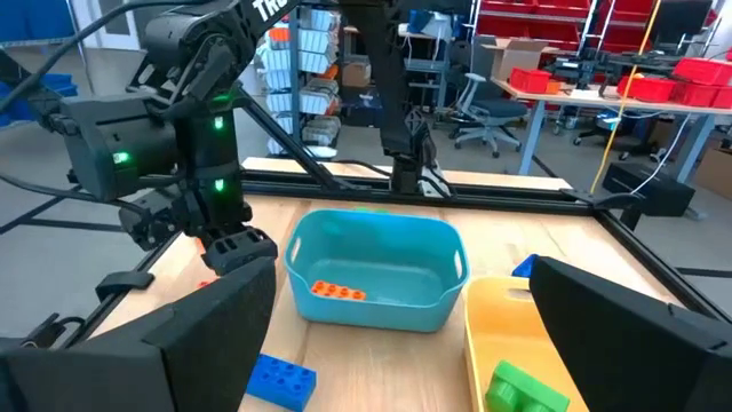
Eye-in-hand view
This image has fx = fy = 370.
### Turn the picture a quarter turn counterclockwise: would the blue block located at [280, 381] be above or below the green block located at [517, 394]?
below

### Seen from the camera, is the motion right or left when the hand shifts sideways from where the blue block located at [280, 381] is to where the green block located at [517, 394] is?
right

